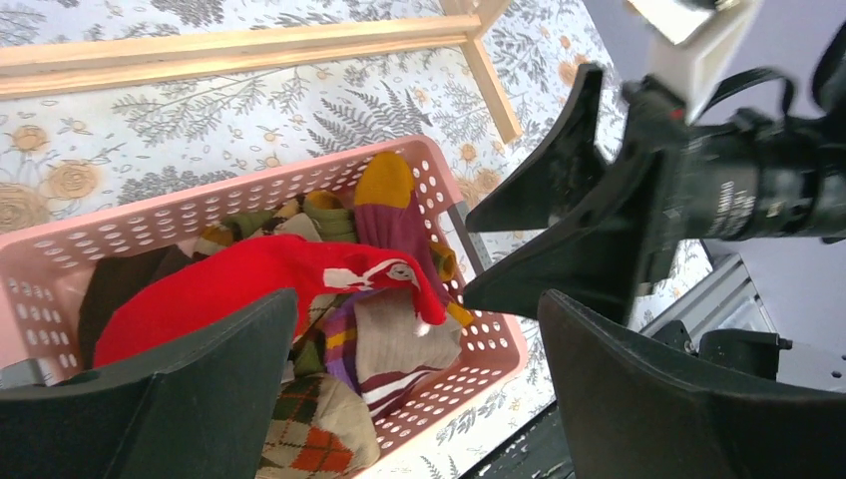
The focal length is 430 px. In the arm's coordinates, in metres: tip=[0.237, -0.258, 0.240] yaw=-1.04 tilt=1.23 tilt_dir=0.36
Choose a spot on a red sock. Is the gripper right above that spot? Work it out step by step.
Red sock: pixel (229, 289)
Spot straight below the gripper: (306, 340)
Gap right in the image ≈ -0.058 m
Gap up in the image ≈ 0.016 m
Image right, in the arm's axes = (cos(yaw), sin(yaw)) = (cos(-1.04), sin(-1.04)) = (0.506, -0.862)
Image up, in the arm's axes = (-sin(yaw), cos(yaw)) = (0.862, 0.506)
Move = gap right * image right + gap up * image up = -0.058 * (0.506, -0.862) + 0.016 * (0.862, 0.506) = (-0.016, 0.058) m
New position = tip + move = (0.237, -0.258) + (-0.016, 0.058) = (0.221, -0.200) m
Length of the move = sqrt((-0.016)^2 + 0.058^2) = 0.060 m
Lined up (within 0.02 m)? 0.060 >= 0.02, so no
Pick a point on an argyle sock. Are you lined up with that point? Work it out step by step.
Argyle sock: pixel (309, 429)
Spot straight below the gripper: (306, 340)
Gap right in the image ≈ 0.003 m
Gap up in the image ≈ -0.058 m
Image right, in the arm's axes = (cos(yaw), sin(yaw)) = (cos(-1.04), sin(-1.04)) = (0.506, -0.862)
Image up, in the arm's axes = (-sin(yaw), cos(yaw)) = (0.862, 0.506)
Move = gap right * image right + gap up * image up = 0.003 * (0.506, -0.862) + (-0.058) * (0.862, 0.506) = (-0.048, -0.032) m
New position = tip + move = (0.237, -0.258) + (-0.048, -0.032) = (0.189, -0.290) m
Length of the move = sqrt((-0.048)^2 + (-0.032)^2) = 0.058 m
Lined up (within 0.02 m)? 0.058 >= 0.02, so no
